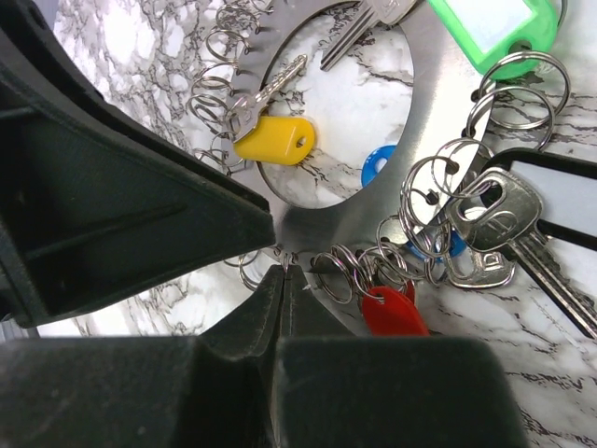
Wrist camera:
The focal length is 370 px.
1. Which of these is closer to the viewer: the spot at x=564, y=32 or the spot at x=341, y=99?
the spot at x=564, y=32
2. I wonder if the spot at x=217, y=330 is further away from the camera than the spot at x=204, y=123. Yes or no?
no
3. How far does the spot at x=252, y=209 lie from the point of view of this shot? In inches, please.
5.3 in
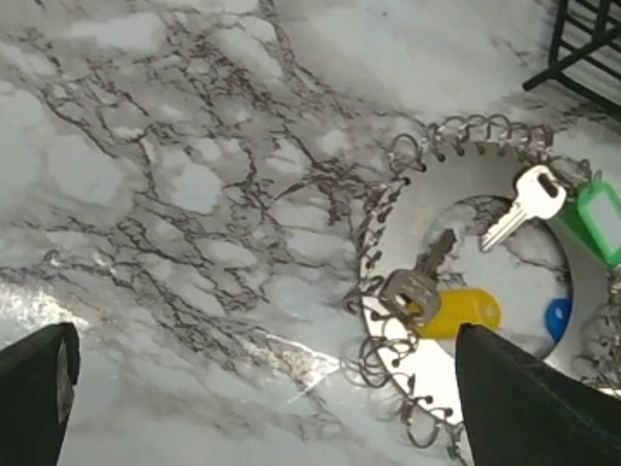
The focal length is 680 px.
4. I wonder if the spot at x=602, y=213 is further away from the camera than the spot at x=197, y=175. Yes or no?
yes
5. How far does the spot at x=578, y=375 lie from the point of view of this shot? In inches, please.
13.0 in
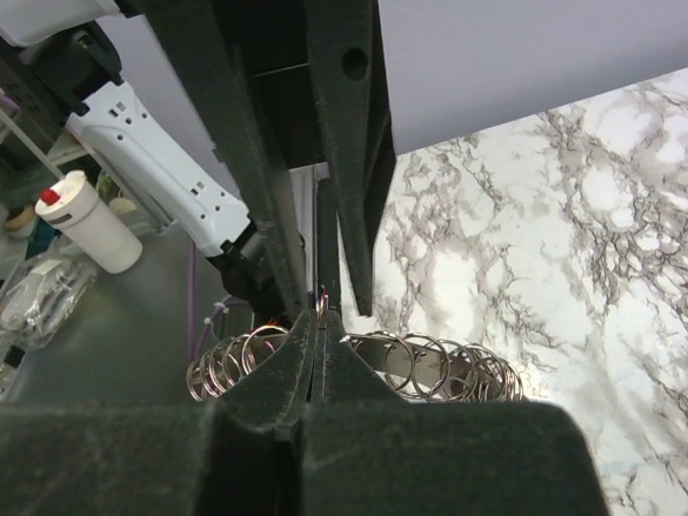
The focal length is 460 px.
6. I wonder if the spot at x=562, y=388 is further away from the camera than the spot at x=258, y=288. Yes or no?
no
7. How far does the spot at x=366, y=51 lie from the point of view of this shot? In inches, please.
5.3 in
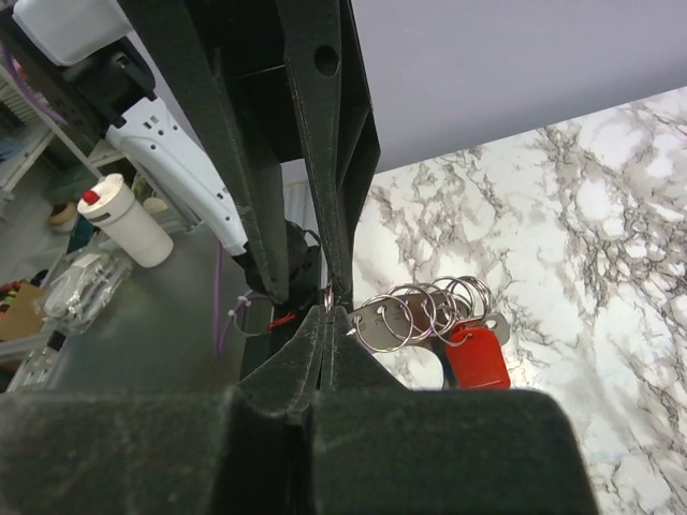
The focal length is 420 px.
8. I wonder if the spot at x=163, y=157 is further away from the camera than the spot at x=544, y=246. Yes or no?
no
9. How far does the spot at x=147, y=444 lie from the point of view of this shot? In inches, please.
1.2 in
